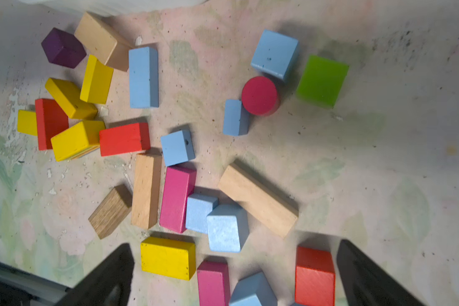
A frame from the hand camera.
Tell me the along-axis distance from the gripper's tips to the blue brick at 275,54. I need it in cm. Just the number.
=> 12
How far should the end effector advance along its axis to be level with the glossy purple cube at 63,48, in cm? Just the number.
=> 20
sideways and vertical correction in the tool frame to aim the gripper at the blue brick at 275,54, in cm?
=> 4 to the right, then 6 up
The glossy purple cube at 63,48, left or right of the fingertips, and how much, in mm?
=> 200 to the left
